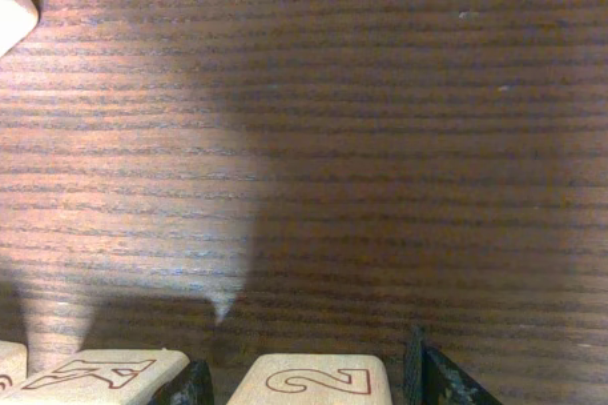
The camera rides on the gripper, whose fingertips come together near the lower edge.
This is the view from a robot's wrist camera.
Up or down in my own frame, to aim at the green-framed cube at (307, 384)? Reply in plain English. It has to go up to point at the green-framed cube at (307, 384).
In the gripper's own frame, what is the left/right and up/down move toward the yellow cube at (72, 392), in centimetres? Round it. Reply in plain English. I'd say 4 cm left and 1 cm up.
